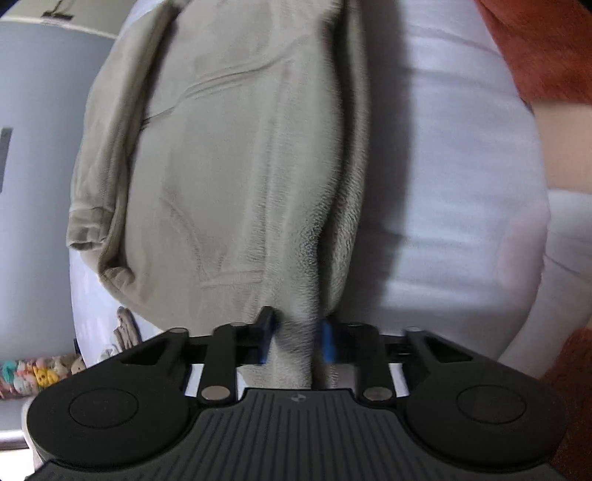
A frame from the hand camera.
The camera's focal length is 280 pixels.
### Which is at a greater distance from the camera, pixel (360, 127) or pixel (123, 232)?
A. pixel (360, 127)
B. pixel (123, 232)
B. pixel (123, 232)

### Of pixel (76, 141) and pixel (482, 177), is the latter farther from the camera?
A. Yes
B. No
B. No

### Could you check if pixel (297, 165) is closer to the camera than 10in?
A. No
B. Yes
B. Yes

